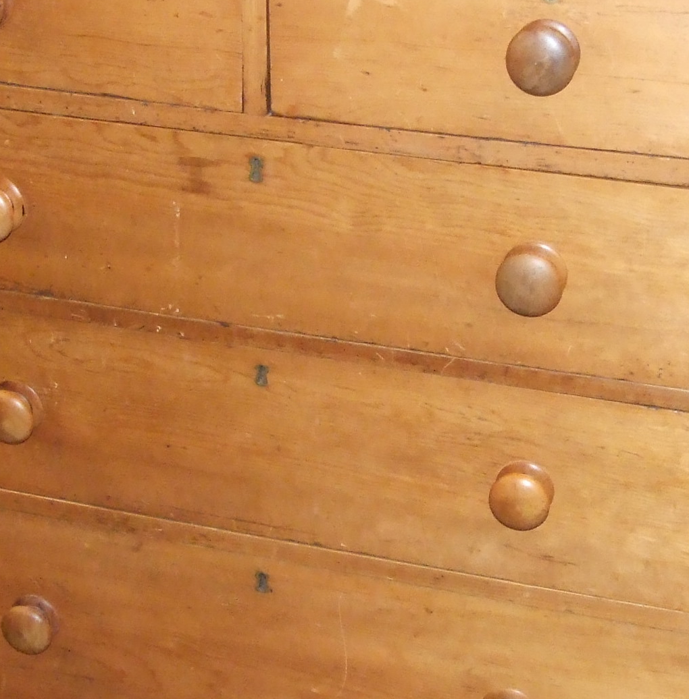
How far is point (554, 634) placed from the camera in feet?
4.89

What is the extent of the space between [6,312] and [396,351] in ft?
1.26

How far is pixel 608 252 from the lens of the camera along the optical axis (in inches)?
51.9

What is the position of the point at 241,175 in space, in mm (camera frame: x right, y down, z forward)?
(-90, -151, 1386)

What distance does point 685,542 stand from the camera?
1409mm

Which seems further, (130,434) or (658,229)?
(130,434)

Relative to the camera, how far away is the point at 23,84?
141 cm

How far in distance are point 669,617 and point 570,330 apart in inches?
11.5

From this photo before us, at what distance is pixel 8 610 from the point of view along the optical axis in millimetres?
1676

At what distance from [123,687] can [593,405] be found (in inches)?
24.3

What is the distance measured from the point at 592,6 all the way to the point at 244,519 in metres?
0.60

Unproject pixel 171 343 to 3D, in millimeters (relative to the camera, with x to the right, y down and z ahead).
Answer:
(-161, -6, 1485)

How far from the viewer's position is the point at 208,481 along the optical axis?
154 centimetres

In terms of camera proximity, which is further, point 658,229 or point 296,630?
point 296,630

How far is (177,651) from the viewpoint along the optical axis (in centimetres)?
164

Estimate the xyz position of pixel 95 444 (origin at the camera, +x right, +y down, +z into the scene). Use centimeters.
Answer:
(-24, 9, 156)

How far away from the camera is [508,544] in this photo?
147cm

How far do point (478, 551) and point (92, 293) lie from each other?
43 cm

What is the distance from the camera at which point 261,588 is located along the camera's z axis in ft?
5.15

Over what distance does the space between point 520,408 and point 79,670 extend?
0.59 m
